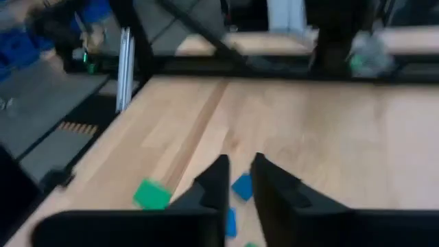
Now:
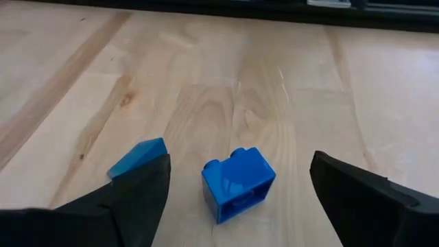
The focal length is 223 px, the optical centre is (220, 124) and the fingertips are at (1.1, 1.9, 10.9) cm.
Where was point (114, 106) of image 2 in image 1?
[227, 150]
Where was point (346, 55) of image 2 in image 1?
[386, 110]
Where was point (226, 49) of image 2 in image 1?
[294, 108]
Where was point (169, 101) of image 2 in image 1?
[258, 147]
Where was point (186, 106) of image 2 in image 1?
[269, 151]
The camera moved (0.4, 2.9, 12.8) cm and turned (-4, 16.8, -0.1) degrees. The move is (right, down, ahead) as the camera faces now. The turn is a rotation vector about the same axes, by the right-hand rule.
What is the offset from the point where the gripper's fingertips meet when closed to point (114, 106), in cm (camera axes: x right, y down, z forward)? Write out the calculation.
Same point in image 1: (227, 150)
Lens distortion: small
With the camera's turn undone = (227, 150) rotated by (4, -16.8, 0.1) degrees = (160, 135)
Parallax in x = 160 − 114 = 46 px
Pixels from centre = 160 − 220 = -60 px
Depth = (focal length × move right − pixels from centre × move ahead) ÷ parallax = (223 × 0.4 − (-60) × 12.8) ÷ 46 = (89.2 − (-768)) ÷ 46 = 857.2 ÷ 46 = 18.6 cm
Right of the camera = (x − centre x) × depth ÷ focal length = (114 − 220) × 18.6 ÷ 223 = -8.8 cm
Down from the camera = (y − centre y) × depth ÷ focal length = (106 − 124) × 18.6 ÷ 223 = -1.5 cm
Offset = (right, down, depth) − fingertips = (-8.8, -1.5, 18.6) − (1.1, 1.9, 10.9) = (-9.9, -3.4, 7.7) cm
Between the fingers? no
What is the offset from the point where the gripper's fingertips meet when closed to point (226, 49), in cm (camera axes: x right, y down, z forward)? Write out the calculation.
Same point in image 1: (294, 108)
Lens distortion: small
With the camera's turn undone = (294, 108) rotated by (4, -16.8, 0.1) degrees = (226, 93)
Parallax in y = 93 − 49 = 44 px
Pixels from centre = 93 − 124 = -31 px
Depth = (focal length × move down − pixels from centre × move ahead) ÷ parallax = (223 × 2.9 − (-31) × 12.8) ÷ 44 = (646.7 − (-396.8)) ÷ 44 = 1043.5 ÷ 44 = 23.7 cm
Right of the camera = (x − centre x) × depth ÷ focal length = (226 − 220) × 23.7 ÷ 223 = 0.6 cm
Down from the camera = (y − centre y) × depth ÷ focal length = (49 − 124) × 23.7 ÷ 223 = -8.0 cm
Offset = (right, down, depth) − fingertips = (0.6, -8.0, 23.7) − (1.1, 1.9, 10.9) = (-0.5, -9.9, 12.8) cm
Between the fingers? no
